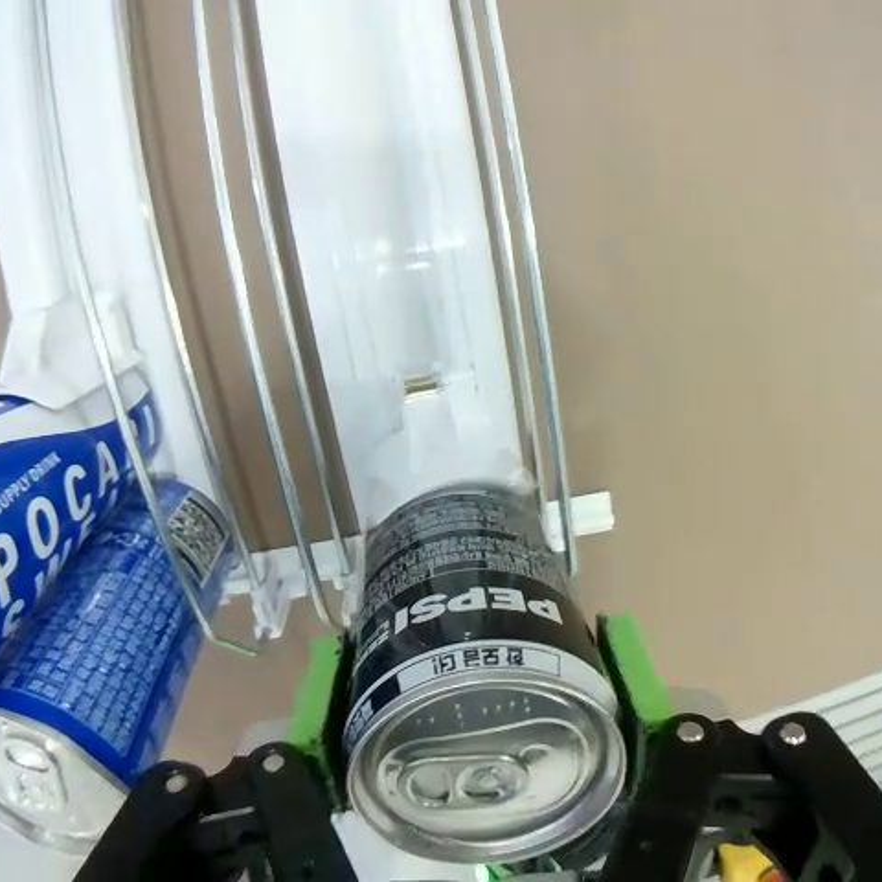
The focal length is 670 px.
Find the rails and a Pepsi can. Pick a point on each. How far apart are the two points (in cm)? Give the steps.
Rails: at (517, 276), depth ~ 22.9 cm
Pepsi can: at (476, 623), depth ~ 11.5 cm
Difference across the image ~ 9.4 cm
Depth difference = 22.9 - 11.5 = 11.4 cm
Distance = sqrt(difference across the image**2 + depth difference**2) = sqrt(9.4**2 + 11.4**2) = 14.8 cm
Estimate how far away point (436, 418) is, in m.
0.237
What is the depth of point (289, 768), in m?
0.096
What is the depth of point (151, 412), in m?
0.226
